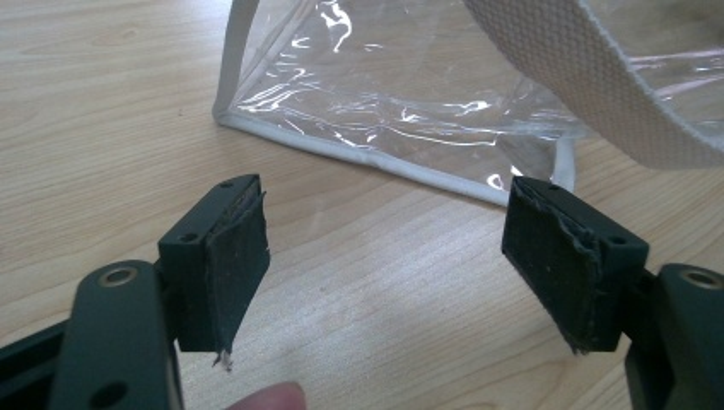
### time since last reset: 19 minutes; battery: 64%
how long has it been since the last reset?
19 minutes

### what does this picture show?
a black two-jaw gripper is open above a light wood-grain surface, with a clear plastic bag with pale trim and a woven strap in front of it.

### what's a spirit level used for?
it's used to check whether a surface is perfectly horizontal or vertical.

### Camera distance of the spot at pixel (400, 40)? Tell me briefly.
Close to 11.1 in.

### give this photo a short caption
open gripper facing a clear plastic bag

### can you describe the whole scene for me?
two black gripper jaws with worn, ragged pads reach in from the sides over a light wood-grain surface. beyond them is a shiny see-through bag with pale edging and a thick woven strap. a fingertip is just peeking in at the bottom edge.

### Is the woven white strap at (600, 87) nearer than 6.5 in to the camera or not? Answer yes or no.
yes

